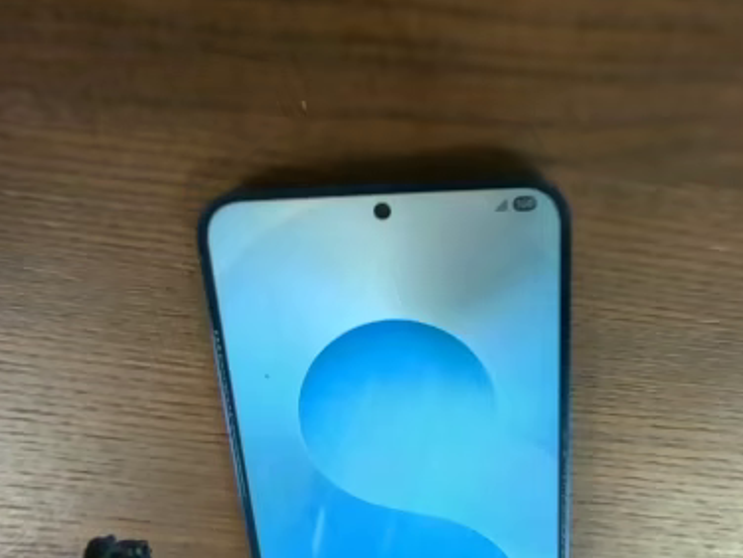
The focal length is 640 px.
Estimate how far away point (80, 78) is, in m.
0.128
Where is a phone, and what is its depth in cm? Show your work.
Position in the image: (390, 287)
Edges: (232, 443), (566, 443)
Span in pixels = 566 - 232 = 334 px
Real span: about 7.6 cm
Depth = focal length * real span / span in pixels = 640 * 7.6 / 334 = 14.6 cm
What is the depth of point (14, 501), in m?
0.156
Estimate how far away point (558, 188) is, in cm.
13.0
